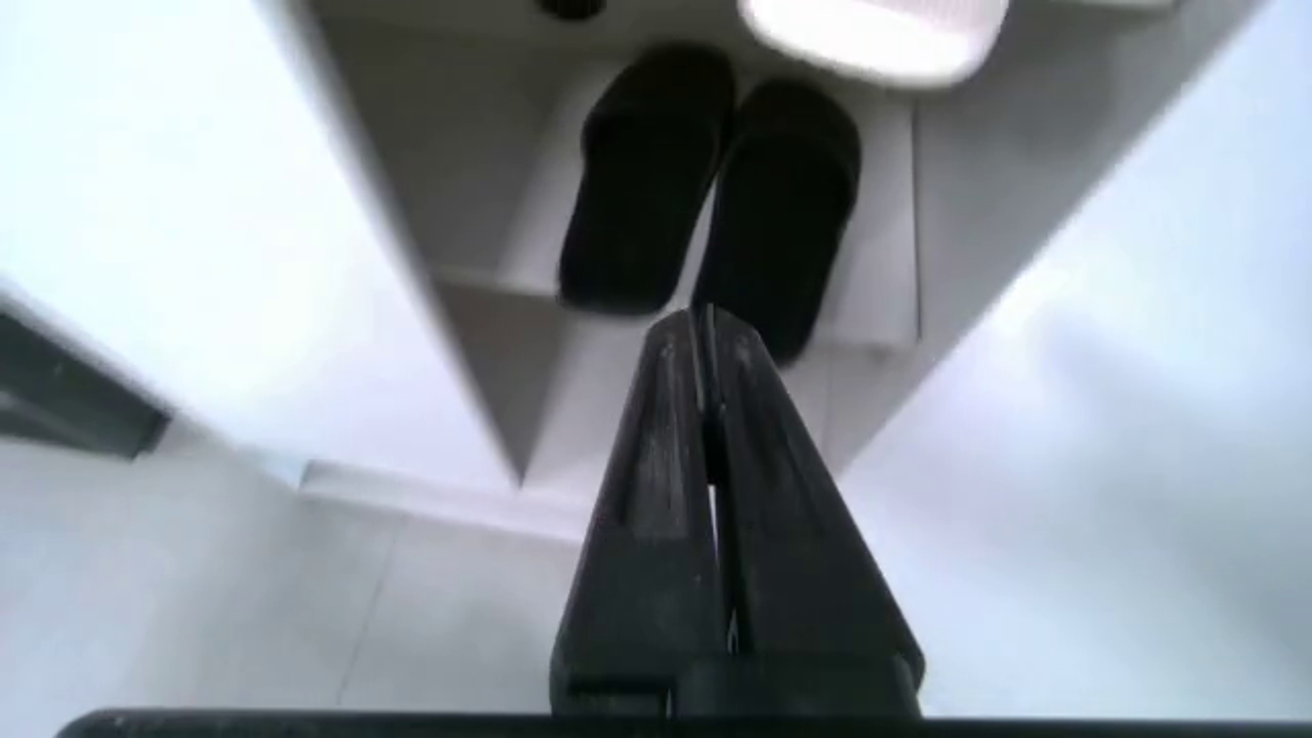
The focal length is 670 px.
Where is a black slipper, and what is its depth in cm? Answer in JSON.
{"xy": [659, 119], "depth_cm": 41.6}
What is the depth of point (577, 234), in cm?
40.3
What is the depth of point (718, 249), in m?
0.393
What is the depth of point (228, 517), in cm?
77.6
